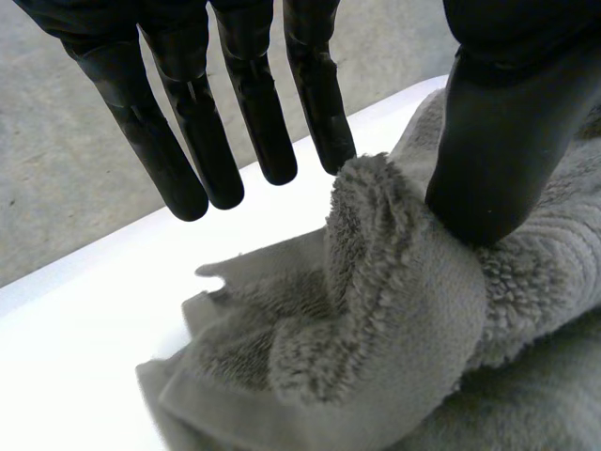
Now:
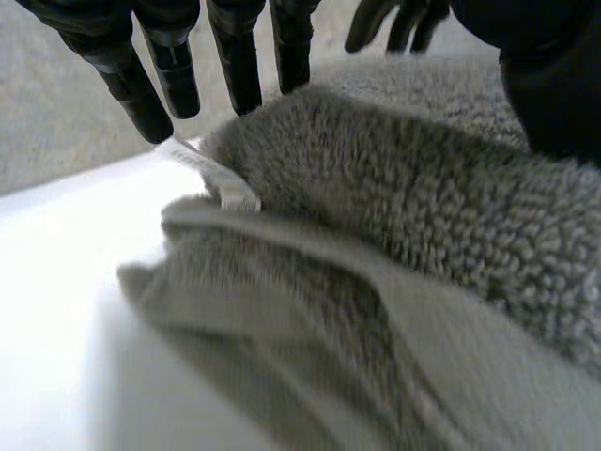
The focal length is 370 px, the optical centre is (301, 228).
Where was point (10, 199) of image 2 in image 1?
[55, 269]
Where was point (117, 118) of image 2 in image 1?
[143, 174]
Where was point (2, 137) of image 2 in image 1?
[42, 210]
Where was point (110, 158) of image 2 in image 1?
[141, 213]
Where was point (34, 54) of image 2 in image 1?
[62, 128]
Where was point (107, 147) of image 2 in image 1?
[137, 202]
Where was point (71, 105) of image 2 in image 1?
[100, 169]
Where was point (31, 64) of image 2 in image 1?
[60, 138]
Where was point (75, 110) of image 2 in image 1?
[104, 173]
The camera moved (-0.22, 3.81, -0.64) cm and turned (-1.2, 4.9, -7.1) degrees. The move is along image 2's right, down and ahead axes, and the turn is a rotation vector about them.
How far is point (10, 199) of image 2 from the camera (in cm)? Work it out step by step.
Match in image 1: (55, 269)
Lens distortion: small
With the camera's turn undone = (55, 269) rotated by (1.2, -4.9, 7.1) degrees = (4, 229)
Disparity in y = 229 - 199 = 30 px
Pixels from centre = 229 - 228 = 1 px
Depth = (focal length * move down - pixels from centre * move ahead) / disparity = (370 * 3.81 - 1 * (-0.64)) / 30 = (1409.7 - (-0.64)) / 30 = 1410.34 / 30 = 47.0 cm
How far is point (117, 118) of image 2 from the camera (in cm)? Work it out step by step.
Match in image 1: (143, 174)
Lens distortion: small
With the camera's turn undone = (143, 174) rotated by (1.2, -4.9, 7.1) degrees = (112, 142)
Disparity in y = 142 - 118 = 24 px
Pixels from centre = 142 - 228 = -86 px
Depth = (focal length * move down - pixels from centre * move ahead) / disparity = (370 * 3.81 - (-86) * (-0.64)) / 24 = (1409.7 - 55.04) / 24 = 1354.66 / 24 = 56.4 cm
